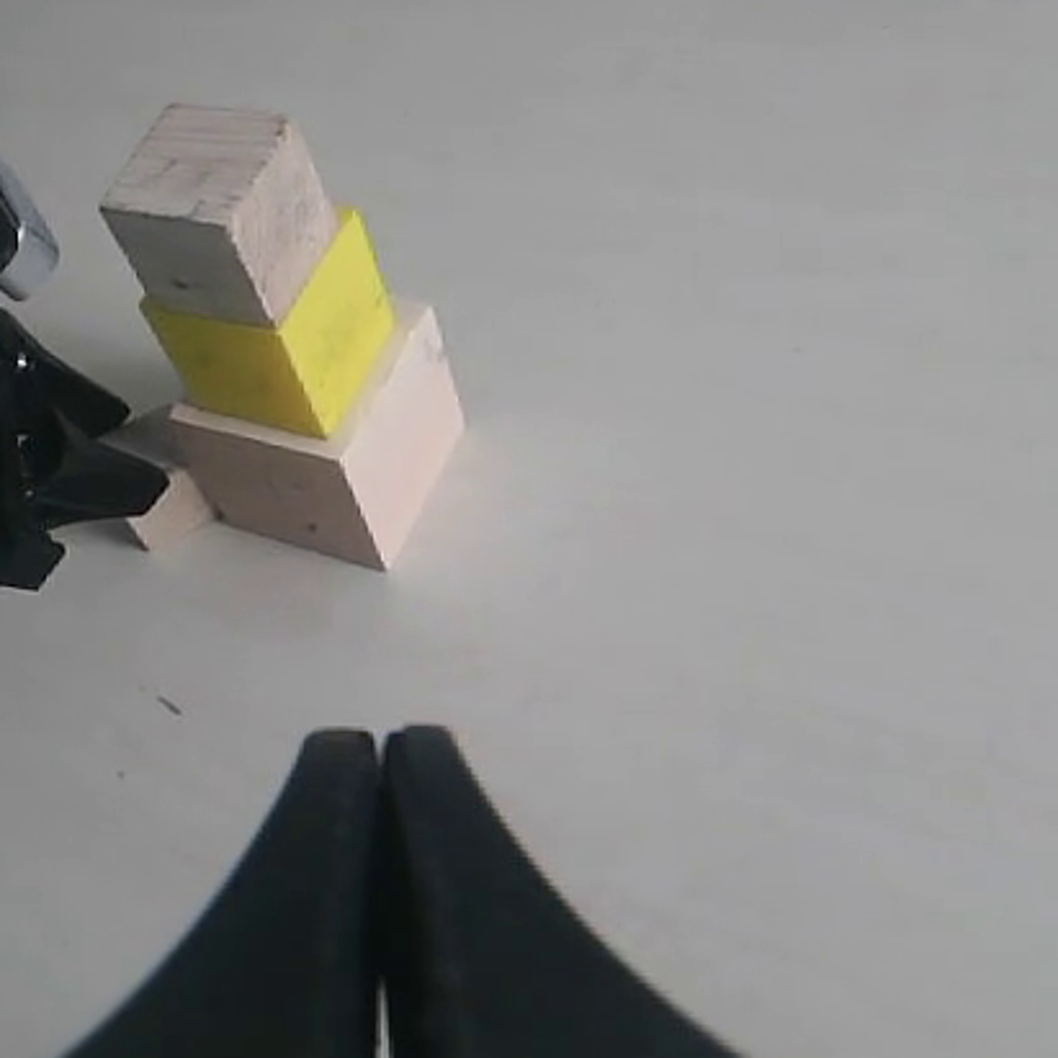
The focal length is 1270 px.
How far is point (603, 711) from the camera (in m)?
0.467
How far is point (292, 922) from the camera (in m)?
0.083
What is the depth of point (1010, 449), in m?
0.491
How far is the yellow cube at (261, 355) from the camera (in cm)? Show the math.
True span ≈ 8.4 cm
Opposite edges: (187, 390), (389, 298)
Apparent span = √((389 − 187)² + (390 − 298)²) = 222 px
Depth = focal length × true span ÷ apparent span = 1270 × 8.4 ÷ 222 = 48.1 cm
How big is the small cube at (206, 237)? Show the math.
True span ≈ 7.6 cm
Opposite edges: (165, 303), (284, 116)
Apparent span = √((284 − 165)² + (303 − 116)²) = 222 px
